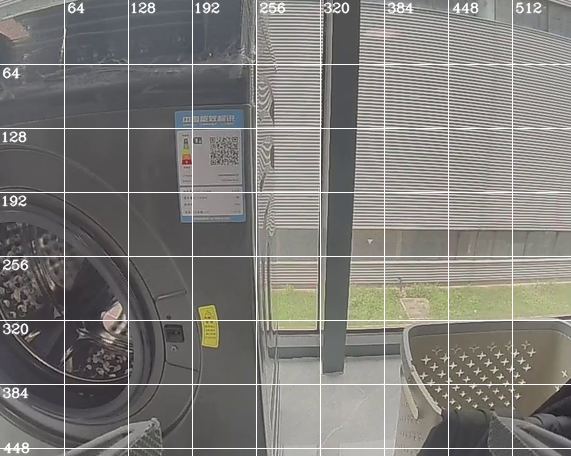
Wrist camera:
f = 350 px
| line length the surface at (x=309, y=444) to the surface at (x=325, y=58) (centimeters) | 95 |
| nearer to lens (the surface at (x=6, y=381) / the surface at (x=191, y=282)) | surface at (x=191, y=282) |
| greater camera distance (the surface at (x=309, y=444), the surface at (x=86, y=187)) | surface at (x=309, y=444) |
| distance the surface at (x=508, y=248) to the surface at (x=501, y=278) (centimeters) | 11 |
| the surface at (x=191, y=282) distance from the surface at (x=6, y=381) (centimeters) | 39 |
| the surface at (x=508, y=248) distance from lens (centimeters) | 105 |
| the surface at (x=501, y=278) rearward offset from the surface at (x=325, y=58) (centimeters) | 26 |
